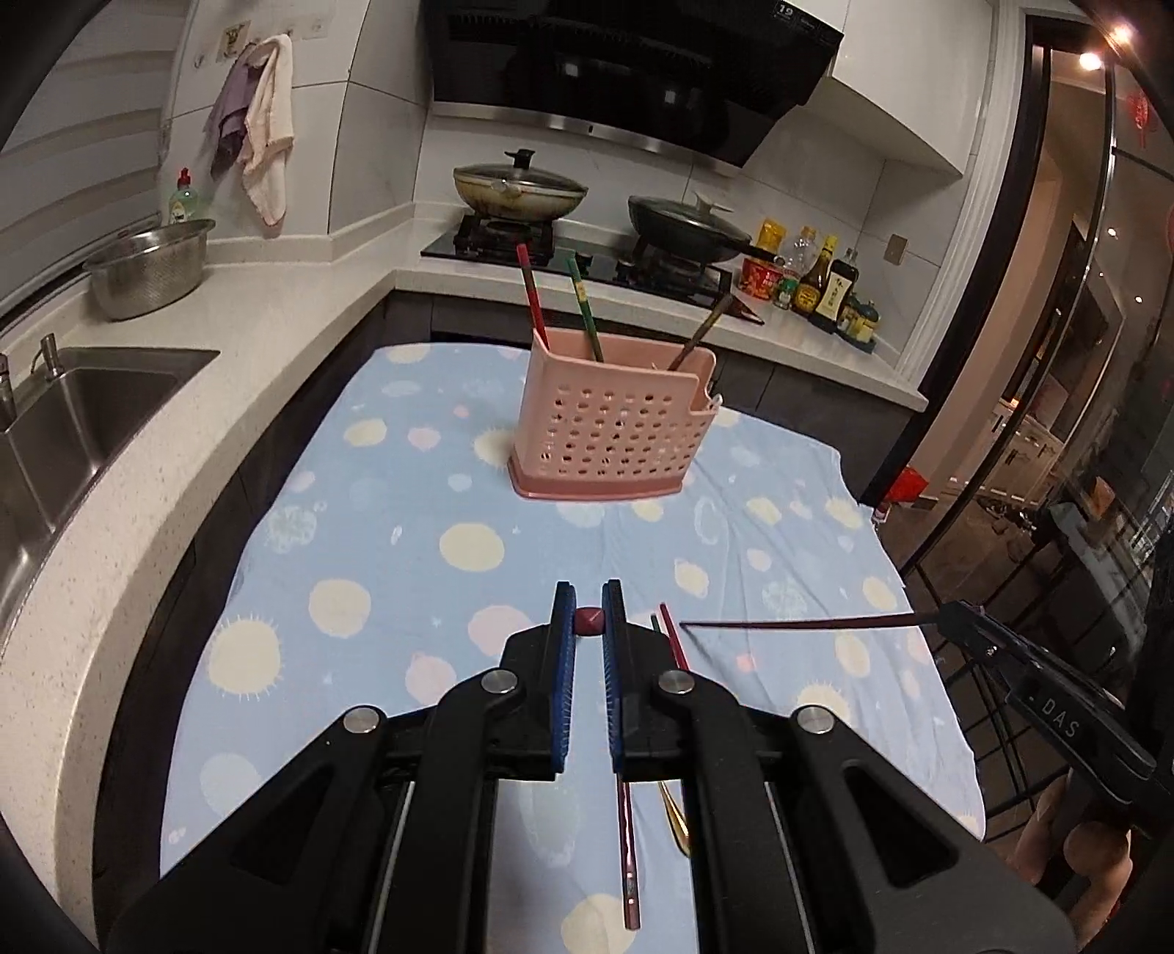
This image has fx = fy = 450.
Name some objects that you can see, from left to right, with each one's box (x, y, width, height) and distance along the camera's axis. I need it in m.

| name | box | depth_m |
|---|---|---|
| pink plastic basket | [508, 328, 209, 173] | 0.394 |
| black wok | [628, 194, 148, 71] | 0.895 |
| gold spoon | [657, 781, 33, 77] | 0.219 |
| sauce bottle | [791, 235, 47, 83] | 1.156 |
| sauce bottle | [814, 248, 45, 79] | 1.043 |

